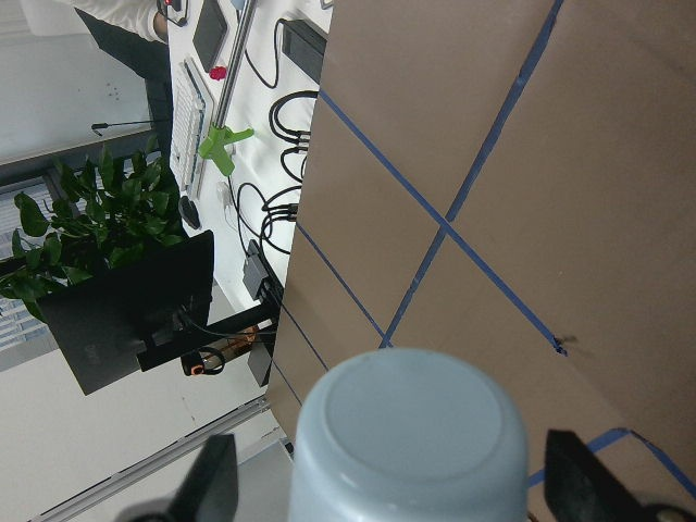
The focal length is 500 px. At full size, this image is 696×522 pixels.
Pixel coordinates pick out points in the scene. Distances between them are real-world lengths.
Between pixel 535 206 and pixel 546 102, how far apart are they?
84mm

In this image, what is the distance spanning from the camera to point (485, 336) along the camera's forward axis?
20.68 inches

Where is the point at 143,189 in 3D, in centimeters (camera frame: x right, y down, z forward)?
(-112.4, -36.4, 268.0)

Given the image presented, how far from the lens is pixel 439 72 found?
0.446 meters

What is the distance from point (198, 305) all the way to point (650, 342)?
941mm

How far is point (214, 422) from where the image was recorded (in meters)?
1.248

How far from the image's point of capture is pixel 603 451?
452 millimetres

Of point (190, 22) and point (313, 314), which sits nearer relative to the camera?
point (313, 314)

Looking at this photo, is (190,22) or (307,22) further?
(190,22)

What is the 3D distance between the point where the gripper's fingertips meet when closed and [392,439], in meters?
0.049

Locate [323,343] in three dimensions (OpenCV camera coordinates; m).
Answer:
(-0.054, 0.150, 0.889)

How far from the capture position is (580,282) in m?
0.407

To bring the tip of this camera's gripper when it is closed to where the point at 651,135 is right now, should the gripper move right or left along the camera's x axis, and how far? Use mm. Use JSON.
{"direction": "right", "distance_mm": 181}

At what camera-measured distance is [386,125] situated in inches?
20.90

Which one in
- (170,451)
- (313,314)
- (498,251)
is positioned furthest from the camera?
(170,451)

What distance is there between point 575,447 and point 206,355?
1.254m

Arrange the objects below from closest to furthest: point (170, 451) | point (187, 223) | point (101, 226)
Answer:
1. point (170, 451)
2. point (187, 223)
3. point (101, 226)

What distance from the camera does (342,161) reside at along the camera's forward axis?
0.626 m

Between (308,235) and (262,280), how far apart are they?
0.414m

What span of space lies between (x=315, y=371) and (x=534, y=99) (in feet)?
2.341

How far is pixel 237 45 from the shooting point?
75.2 centimetres

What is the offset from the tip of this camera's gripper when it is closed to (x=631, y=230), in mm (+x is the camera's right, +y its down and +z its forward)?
(186, -80, 196)

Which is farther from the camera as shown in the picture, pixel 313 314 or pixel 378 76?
pixel 313 314

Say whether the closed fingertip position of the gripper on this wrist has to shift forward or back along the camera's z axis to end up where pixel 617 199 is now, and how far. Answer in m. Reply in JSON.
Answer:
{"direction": "forward", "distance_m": 0.196}

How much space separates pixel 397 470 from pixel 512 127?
1.157 feet

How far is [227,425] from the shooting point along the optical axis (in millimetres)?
1254

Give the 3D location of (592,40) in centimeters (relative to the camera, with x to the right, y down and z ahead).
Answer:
(15.7, -14.3, 33.1)
